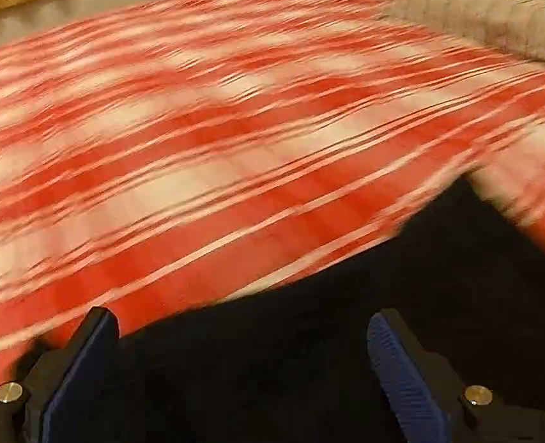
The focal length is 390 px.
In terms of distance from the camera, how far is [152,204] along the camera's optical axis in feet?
0.970

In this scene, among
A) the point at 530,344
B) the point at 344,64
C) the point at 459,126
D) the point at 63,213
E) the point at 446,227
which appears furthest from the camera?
the point at 344,64

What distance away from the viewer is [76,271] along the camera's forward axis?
0.244 meters

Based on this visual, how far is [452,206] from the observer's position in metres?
0.249

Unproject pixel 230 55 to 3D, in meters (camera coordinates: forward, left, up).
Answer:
(0.593, 0.064, 0.267)

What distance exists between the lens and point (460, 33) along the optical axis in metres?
0.698

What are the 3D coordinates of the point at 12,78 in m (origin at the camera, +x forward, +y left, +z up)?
(0.639, 0.528, 0.292)

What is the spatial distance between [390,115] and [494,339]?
11.27 inches

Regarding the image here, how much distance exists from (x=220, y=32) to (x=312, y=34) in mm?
186

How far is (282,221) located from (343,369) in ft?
0.419

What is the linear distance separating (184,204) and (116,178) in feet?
0.266

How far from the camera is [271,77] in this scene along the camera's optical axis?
504 millimetres

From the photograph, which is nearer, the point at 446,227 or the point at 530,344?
the point at 530,344

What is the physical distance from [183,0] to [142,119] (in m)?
0.986

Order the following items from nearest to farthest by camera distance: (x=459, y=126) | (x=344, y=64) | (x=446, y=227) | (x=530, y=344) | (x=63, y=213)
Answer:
1. (x=530, y=344)
2. (x=446, y=227)
3. (x=63, y=213)
4. (x=459, y=126)
5. (x=344, y=64)

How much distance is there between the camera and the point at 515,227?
8.98 inches

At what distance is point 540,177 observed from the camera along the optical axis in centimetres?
27.2

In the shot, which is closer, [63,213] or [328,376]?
[328,376]

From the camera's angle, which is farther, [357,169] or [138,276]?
[357,169]

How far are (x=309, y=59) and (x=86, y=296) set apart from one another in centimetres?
48.0

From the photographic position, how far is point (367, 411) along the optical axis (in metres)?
0.152

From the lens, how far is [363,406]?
0.506 ft

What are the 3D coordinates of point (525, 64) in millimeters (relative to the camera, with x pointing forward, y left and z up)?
(554, -457, 271)
